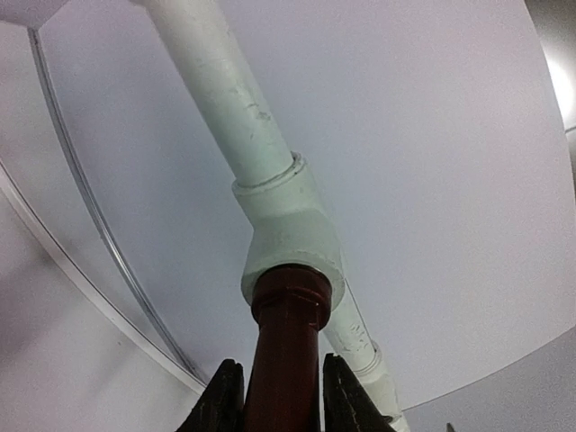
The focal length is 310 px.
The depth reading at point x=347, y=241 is 52.7 cm.
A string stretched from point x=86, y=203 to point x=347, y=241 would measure 48.7 cm.
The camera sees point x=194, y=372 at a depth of 62.9 cm.
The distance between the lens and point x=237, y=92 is 10.2 cm.
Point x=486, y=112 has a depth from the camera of 44.2 cm.
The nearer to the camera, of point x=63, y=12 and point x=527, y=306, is point x=63, y=12.
